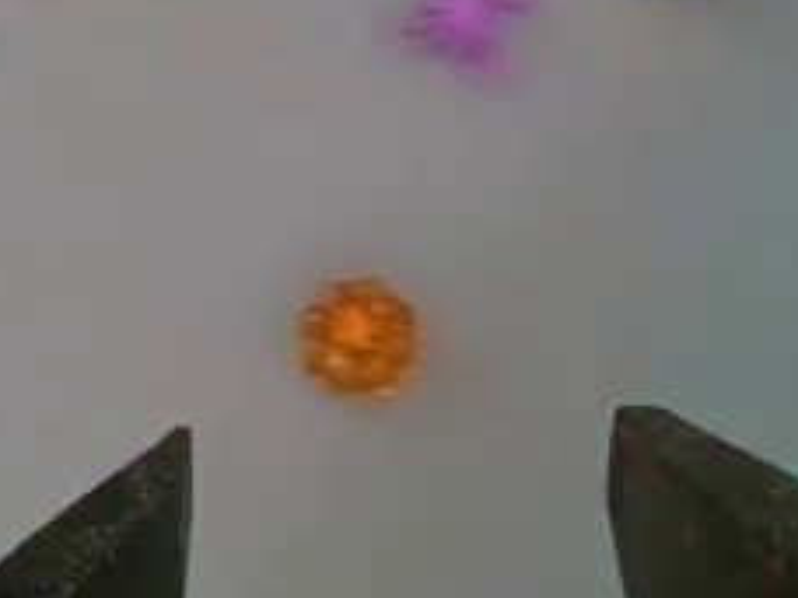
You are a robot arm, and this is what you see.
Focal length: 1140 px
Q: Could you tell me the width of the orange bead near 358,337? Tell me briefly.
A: I'd say 23 mm.
